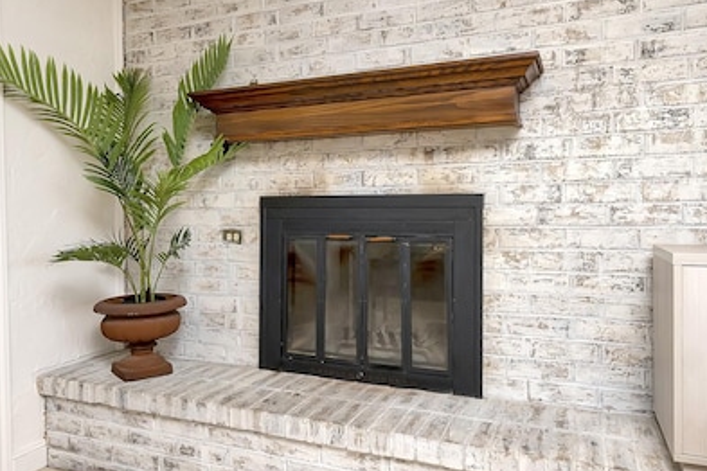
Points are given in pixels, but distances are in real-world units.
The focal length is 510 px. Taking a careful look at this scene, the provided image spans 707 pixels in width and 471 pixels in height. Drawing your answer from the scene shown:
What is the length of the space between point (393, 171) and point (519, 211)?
0.55 meters

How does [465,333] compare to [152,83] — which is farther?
[152,83]

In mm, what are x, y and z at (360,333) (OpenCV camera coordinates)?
(30, 435, 2300)

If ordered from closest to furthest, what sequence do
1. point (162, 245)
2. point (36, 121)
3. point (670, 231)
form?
1. point (670, 231)
2. point (36, 121)
3. point (162, 245)

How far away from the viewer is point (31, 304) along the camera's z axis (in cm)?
233

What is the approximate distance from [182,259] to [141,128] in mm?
752

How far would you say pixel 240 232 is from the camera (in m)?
2.54

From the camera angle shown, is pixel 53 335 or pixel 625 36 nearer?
pixel 625 36

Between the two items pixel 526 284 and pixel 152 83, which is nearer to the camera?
pixel 526 284

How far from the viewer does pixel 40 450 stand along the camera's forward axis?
2369 mm

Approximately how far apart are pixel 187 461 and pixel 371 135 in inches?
61.6

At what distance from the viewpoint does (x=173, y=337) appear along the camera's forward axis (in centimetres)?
270

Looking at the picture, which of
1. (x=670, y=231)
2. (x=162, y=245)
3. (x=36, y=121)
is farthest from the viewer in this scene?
(x=162, y=245)

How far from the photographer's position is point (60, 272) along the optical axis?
2.46 meters

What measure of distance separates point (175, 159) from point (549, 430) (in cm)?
192

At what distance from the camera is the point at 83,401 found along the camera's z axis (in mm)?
2281

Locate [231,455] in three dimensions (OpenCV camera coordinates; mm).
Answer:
(-481, 861, 2037)

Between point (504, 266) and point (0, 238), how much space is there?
2118mm

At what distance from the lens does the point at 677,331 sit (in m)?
1.46

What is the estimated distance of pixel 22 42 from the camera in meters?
2.26

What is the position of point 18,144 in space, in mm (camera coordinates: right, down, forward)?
(-1486, -405, 2255)

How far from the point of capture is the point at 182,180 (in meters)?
2.26

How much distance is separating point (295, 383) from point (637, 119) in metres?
1.73
